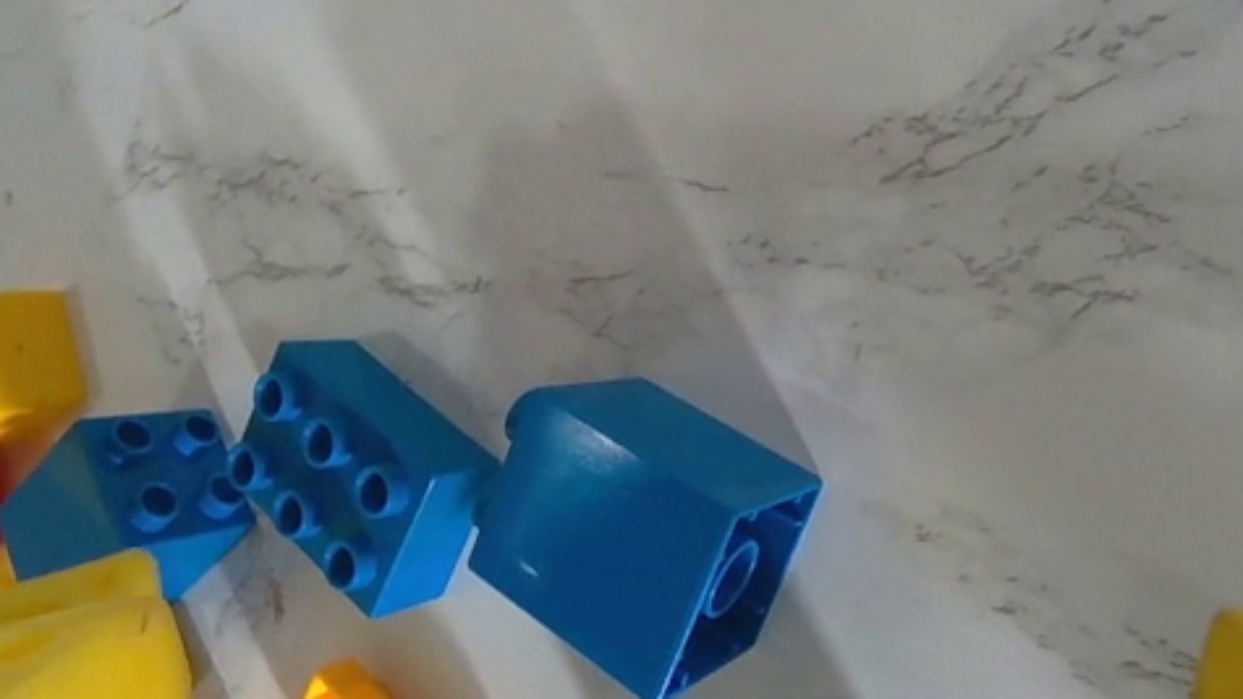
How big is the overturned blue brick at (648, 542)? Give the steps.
Actual size ≈ 4.9 cm
Edge pixels: (506, 461), (769, 611)
Apparent size = √((769 - 506)² + (611 - 461)²) = 303 px
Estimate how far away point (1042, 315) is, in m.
0.150
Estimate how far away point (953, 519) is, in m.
0.155
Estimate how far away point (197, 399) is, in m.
0.244
